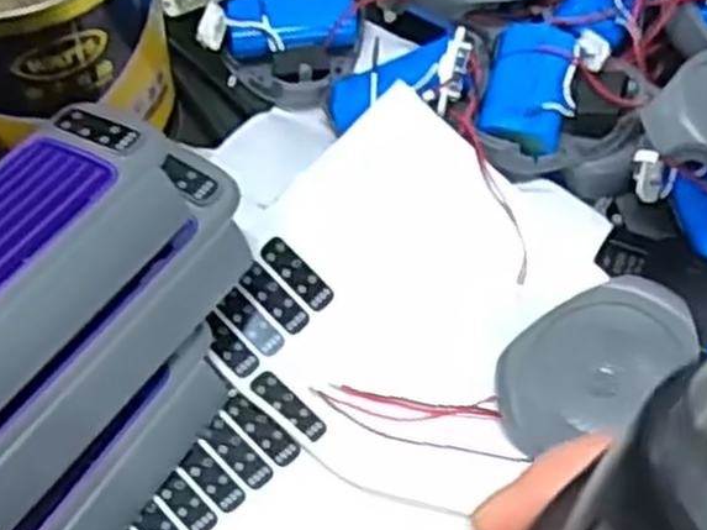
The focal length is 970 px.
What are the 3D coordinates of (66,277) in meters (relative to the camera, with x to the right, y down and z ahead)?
(-0.105, 0.005, 0.348)

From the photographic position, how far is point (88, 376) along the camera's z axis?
0.352m

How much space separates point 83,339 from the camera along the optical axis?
1.155ft

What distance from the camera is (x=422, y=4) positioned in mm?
499

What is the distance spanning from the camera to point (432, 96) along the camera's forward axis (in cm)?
44.1

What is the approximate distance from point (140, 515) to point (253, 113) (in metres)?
0.216

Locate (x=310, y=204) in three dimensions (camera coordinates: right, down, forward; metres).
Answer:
(-0.020, -0.026, 0.435)

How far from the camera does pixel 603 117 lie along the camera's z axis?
446 millimetres

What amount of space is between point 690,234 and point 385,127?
0.142 meters

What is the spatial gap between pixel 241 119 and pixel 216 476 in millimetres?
189

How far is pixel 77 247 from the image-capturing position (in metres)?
0.351

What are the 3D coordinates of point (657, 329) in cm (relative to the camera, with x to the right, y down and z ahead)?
(11.6, 2.6, 38.1)

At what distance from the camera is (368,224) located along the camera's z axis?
0.433m

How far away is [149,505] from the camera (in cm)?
37.5

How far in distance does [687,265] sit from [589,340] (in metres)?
0.076

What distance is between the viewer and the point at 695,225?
1.444 feet
